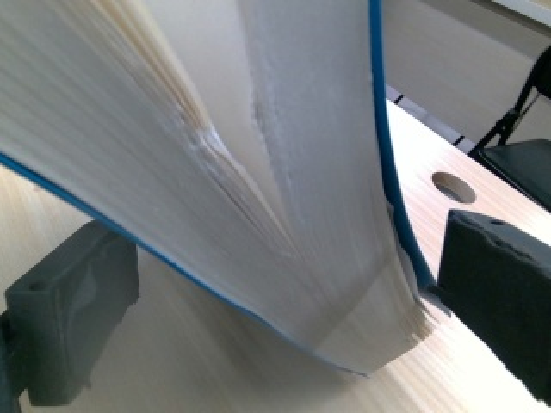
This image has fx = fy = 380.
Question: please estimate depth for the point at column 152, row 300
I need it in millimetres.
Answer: ~223 mm

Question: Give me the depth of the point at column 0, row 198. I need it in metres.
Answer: ~0.24 m

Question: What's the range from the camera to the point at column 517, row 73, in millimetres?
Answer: ~1520 mm

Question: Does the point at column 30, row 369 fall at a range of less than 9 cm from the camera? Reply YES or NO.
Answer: YES

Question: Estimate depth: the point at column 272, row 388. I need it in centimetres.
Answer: ~21 cm

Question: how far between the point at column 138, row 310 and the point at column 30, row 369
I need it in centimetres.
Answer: ~17 cm

